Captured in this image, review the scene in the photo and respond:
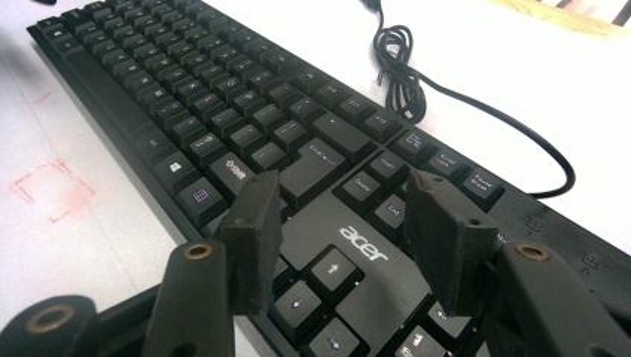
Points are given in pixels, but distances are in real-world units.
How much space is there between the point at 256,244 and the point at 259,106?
0.432 ft

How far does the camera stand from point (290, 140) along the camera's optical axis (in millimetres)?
168

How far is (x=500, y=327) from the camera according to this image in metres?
0.066

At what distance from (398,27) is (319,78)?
0.111m

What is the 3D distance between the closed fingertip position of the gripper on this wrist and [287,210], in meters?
0.043

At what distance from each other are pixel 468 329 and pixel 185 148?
15.2 centimetres

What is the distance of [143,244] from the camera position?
15.5 centimetres

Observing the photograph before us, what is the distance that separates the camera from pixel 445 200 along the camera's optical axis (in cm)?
8.1

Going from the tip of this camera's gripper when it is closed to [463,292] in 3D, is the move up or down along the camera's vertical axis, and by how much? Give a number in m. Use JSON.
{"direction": "down", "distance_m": 0.019}

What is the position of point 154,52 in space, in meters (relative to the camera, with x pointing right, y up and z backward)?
(-0.113, 0.088, -0.226)

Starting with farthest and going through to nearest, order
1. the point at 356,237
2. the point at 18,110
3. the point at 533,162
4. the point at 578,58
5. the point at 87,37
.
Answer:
the point at 578,58 → the point at 87,37 → the point at 18,110 → the point at 533,162 → the point at 356,237

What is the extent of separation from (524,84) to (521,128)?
5.10 inches

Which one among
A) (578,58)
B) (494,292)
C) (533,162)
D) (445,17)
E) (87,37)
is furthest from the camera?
(445,17)

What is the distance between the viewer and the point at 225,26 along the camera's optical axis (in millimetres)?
252

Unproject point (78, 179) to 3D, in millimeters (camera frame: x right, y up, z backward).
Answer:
(-133, -1, -180)

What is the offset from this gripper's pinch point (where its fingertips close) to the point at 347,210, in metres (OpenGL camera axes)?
(0.006, -0.008, -0.035)

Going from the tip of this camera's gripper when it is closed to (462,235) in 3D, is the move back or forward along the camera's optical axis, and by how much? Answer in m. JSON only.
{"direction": "back", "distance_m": 0.042}

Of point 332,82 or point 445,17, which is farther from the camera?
point 445,17

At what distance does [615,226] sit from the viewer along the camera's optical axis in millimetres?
163

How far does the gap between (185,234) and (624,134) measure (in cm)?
27.0

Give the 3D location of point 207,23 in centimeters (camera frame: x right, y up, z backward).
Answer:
(-8.4, 12.1, -25.2)

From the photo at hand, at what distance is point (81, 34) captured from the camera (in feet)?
0.802

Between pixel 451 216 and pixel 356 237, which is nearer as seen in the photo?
pixel 451 216

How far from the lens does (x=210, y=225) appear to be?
14.0 cm

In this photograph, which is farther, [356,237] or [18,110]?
[18,110]

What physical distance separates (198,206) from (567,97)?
0.852 ft

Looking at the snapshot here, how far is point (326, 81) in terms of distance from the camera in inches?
7.93
